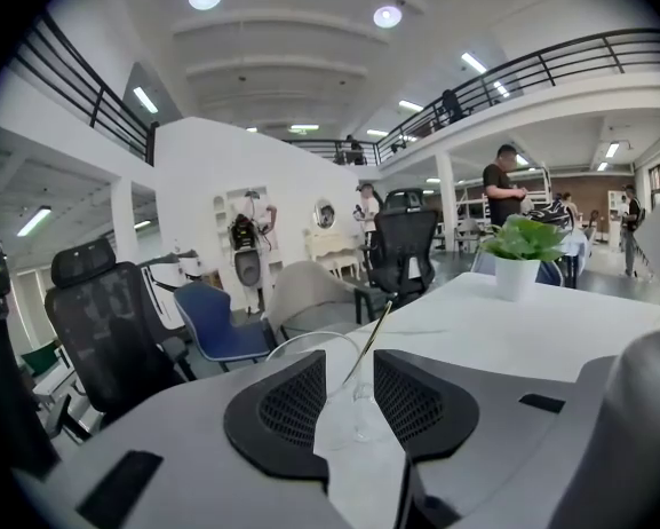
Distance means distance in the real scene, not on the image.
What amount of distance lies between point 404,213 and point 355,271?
83.53 inches

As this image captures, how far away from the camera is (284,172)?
9.411 ft

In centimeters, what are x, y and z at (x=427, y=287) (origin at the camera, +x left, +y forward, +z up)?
(-76.3, 123.1, -18.5)

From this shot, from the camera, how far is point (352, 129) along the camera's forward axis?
222.44 inches

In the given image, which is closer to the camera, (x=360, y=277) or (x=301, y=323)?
(x=301, y=323)

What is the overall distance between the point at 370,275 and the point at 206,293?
4.090 feet

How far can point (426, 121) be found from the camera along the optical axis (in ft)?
10.739

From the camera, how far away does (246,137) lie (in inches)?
100.53

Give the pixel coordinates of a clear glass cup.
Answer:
[310, 334]

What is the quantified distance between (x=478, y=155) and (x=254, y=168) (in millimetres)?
5224

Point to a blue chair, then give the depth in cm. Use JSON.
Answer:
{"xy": [223, 324], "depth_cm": 97.4}

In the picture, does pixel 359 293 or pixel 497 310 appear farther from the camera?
pixel 359 293

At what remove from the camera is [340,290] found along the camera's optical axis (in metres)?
0.926

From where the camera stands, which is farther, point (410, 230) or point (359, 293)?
point (410, 230)

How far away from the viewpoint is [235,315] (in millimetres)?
2315

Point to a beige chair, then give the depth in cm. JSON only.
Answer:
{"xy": [315, 295], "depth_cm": 95.9}

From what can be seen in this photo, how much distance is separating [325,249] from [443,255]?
2.698 meters

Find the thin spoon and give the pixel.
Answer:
[378,326]

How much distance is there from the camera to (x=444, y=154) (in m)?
2.962

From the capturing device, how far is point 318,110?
16.775ft

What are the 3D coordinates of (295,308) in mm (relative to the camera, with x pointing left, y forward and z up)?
(188, 919, -238)
